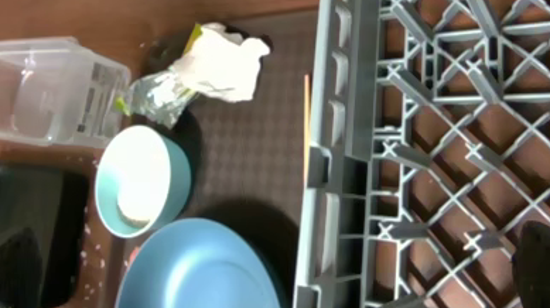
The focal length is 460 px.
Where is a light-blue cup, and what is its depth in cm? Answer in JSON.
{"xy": [142, 168], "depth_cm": 53.5}
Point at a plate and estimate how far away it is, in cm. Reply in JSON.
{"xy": [198, 304], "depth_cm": 46.1}
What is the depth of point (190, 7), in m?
0.590
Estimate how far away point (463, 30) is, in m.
0.379
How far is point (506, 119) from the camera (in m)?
0.347
